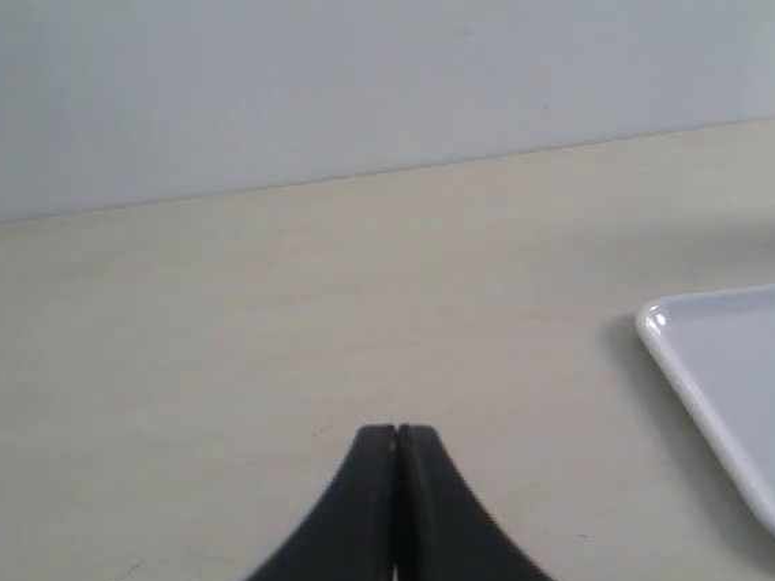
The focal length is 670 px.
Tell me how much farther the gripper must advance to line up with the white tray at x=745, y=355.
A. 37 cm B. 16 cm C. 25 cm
C.
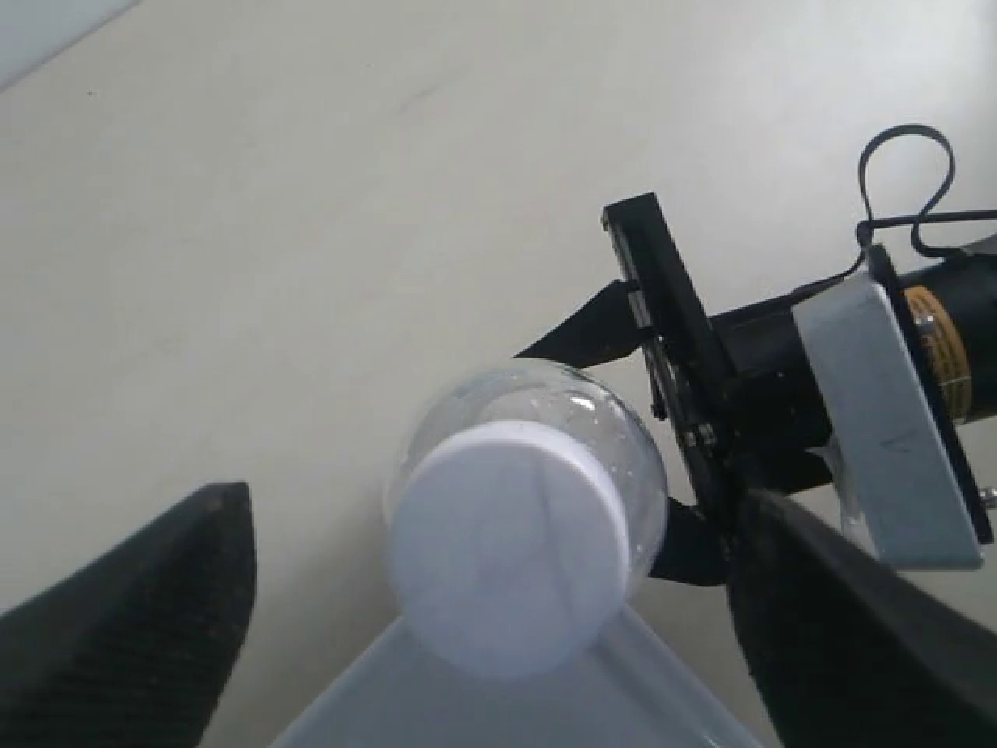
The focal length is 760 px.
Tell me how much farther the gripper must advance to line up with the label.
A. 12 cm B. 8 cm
A.
